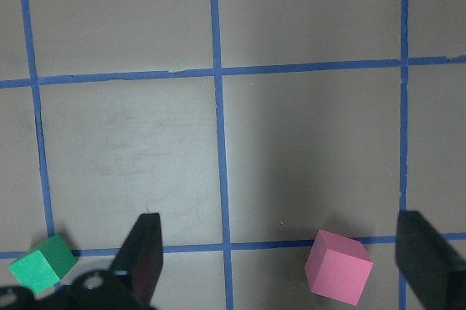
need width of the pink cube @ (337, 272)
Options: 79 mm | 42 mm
79 mm
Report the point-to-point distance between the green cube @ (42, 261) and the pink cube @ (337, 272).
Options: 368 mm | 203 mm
368 mm
